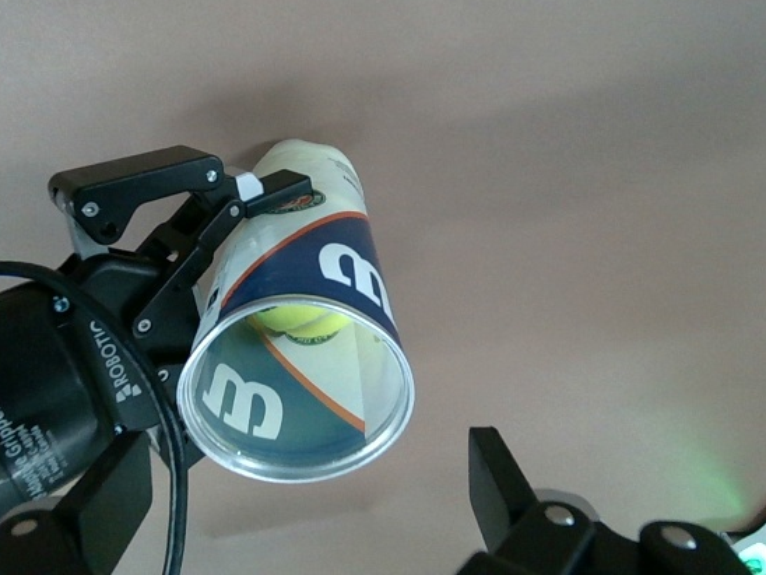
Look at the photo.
From the fingertips, how far forward (along the gripper axis) is the can seen at 301,365? Roughly is fine. Say it as you would aloud.
Answer: seven centimetres
What depth would a depth sensor at the camera report for the ball seen at 298,321? Roughly is fine. Say it as you would aloud.
Answer: twenty-four centimetres
how far sideways is the ball seen at 298,321 from the tool tip
Roughly is fine. Say it as you would aloud.
Answer: left: one centimetre
